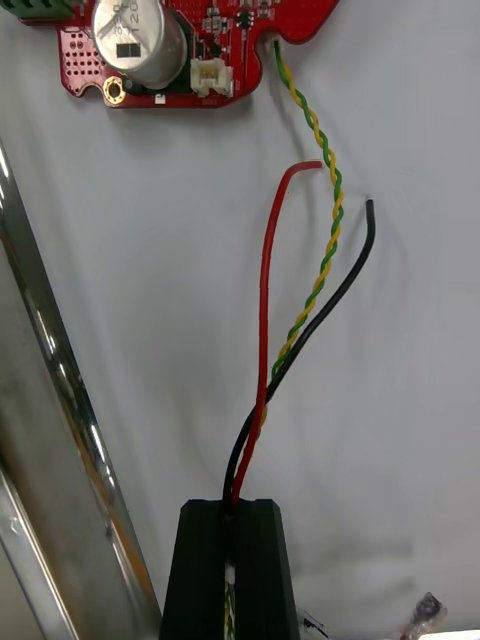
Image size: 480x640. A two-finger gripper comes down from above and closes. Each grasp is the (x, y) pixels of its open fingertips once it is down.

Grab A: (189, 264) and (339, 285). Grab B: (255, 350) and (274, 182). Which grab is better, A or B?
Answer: A

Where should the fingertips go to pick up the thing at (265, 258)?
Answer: [[218, 262], [311, 272]]

